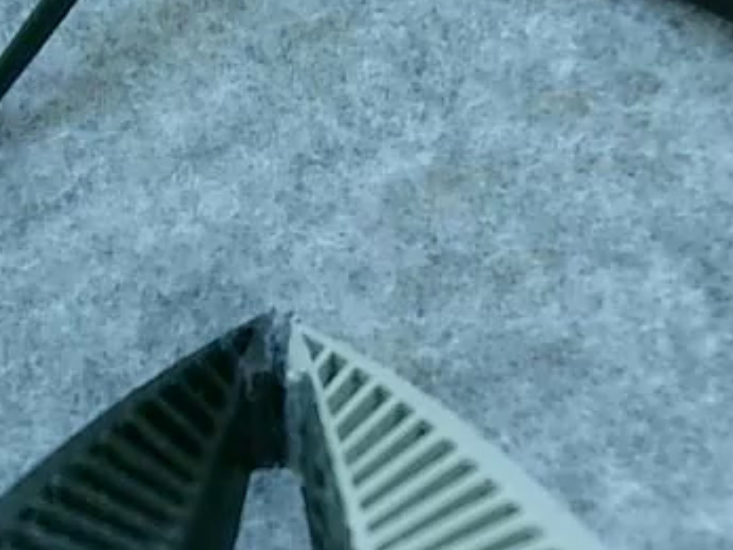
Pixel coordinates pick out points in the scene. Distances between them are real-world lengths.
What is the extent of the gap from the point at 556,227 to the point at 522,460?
0.096 feet

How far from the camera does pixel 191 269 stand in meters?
0.127

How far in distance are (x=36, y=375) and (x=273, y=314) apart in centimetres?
3.5

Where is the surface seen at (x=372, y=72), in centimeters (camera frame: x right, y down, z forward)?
(0.1, -2.6, 12.3)

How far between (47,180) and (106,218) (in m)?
0.010

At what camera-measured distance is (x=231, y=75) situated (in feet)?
0.412

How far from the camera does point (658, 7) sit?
117 mm

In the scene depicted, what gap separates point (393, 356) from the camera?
12.3 centimetres

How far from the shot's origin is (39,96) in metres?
0.130

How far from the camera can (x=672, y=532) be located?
0.119 m

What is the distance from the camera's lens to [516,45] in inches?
4.72

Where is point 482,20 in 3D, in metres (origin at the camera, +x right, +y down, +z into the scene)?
(0.015, -0.032, 0.120)

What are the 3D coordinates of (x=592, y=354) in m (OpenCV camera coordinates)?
(0.028, 0.010, 0.119)

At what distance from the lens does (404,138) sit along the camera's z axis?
122 mm

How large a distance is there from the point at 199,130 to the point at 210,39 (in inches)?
0.48

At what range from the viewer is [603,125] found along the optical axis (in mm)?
118
